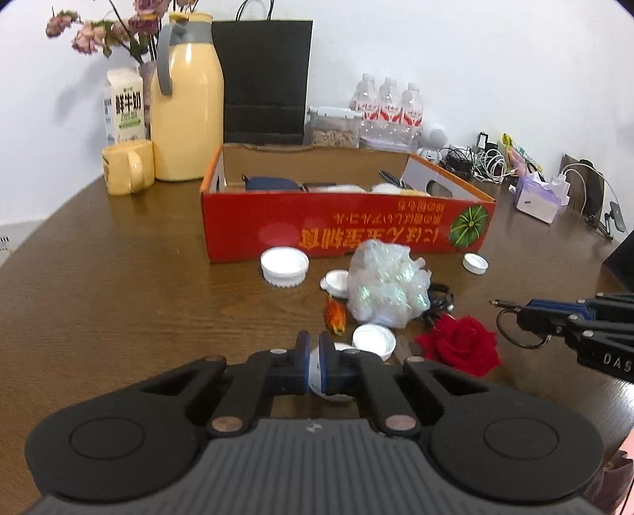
How far does point 148,250 lie from the point of view of this shot? Tell me briefly.
The depth of point 148,250 is 27.8 centimeters.
Is point 259,205 nearer the camera than point 443,379 is?
No
Point 104,311: less than 10 centimeters from camera?
No
Where along the depth axis is point 88,358, counting from the camera? Tell me briefly.
Point 88,358 sits 15.7 centimeters from the camera.
